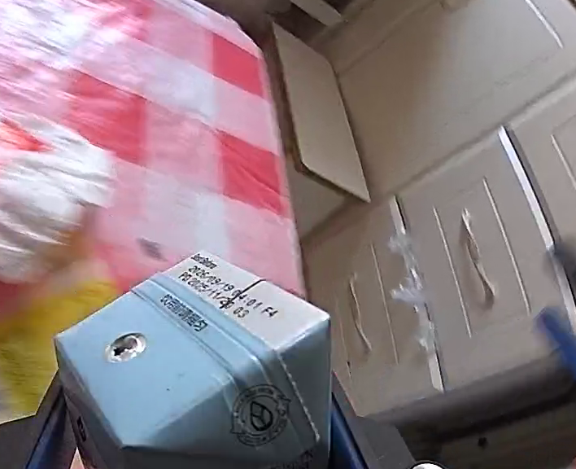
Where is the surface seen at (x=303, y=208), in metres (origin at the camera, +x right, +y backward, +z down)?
(0.028, -0.855, -0.045)

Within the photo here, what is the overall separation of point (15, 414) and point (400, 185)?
2.457 ft

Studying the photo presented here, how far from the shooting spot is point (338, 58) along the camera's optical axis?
1024 mm

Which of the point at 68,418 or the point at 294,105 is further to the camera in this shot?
the point at 294,105

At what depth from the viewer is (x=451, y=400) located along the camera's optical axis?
74.3 cm

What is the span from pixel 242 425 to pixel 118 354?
1.07 inches

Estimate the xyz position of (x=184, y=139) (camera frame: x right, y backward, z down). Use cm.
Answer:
(-6.5, -31.3, -6.1)

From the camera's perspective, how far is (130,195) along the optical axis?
262 millimetres

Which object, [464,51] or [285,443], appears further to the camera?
[464,51]

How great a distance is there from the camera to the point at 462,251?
2.351 ft

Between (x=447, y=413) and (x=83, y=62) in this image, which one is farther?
(x=447, y=413)

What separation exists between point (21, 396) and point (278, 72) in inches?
30.90

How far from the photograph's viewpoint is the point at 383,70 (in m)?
0.927

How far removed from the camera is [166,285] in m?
0.103

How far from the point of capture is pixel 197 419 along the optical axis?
7.7 cm

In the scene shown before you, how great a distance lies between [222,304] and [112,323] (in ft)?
0.076

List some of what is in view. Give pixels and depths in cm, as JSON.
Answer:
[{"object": "red-and-white checked table", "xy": [114, 63], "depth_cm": 29.9}, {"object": "blue-grey milk carton", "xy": [207, 422], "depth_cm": 7.8}, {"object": "yellow packet", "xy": [24, 340], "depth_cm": 17.7}]

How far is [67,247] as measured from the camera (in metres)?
0.194
